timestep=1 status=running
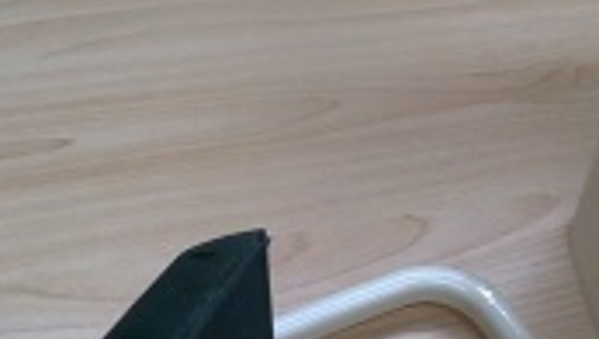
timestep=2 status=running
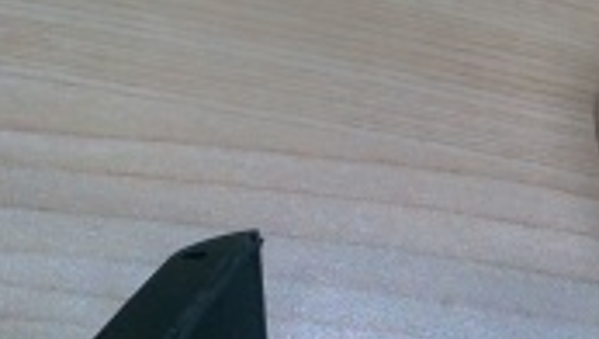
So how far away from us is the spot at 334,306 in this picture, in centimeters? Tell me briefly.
Roughly 11.5 cm.
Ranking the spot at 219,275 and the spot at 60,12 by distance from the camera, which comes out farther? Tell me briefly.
The spot at 60,12 is the farther one.
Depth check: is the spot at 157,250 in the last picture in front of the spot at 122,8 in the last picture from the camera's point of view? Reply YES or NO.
YES
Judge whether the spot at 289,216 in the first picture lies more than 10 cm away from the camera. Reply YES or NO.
YES
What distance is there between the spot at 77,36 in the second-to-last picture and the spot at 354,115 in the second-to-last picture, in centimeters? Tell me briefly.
Around 11.6 cm.
